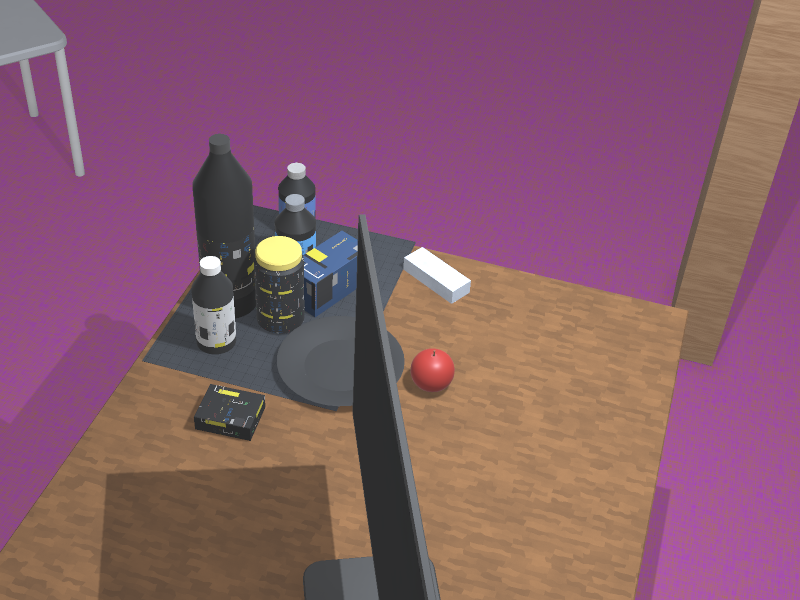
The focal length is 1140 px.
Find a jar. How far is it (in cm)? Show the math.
Pixel: (279, 284)
Edges: (279, 236), (279, 332)
Size in pixels = 332 - 236 = 96 px
Real size: about 15.3 cm
Distance from the camera = focal length * real size / size in pixels = 1140 * 15.3 / 96 = 181.7 cm
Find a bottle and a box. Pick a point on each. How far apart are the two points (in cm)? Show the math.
Bottle: pixel (227, 220), depth: about 167.7 cm
Box: pixel (329, 273), depth: about 179.1 cm
Difference across the image: about 16.2 cm
Depth difference = 179.1 - 167.7 = 11.4 cm
Total distance = sqrt(difference across the image^2 + depth difference^2) = sqrt(16.2^2 + 11.4^2) = 19.8 cm
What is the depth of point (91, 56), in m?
3.99
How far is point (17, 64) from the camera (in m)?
3.93
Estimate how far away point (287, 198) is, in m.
1.81
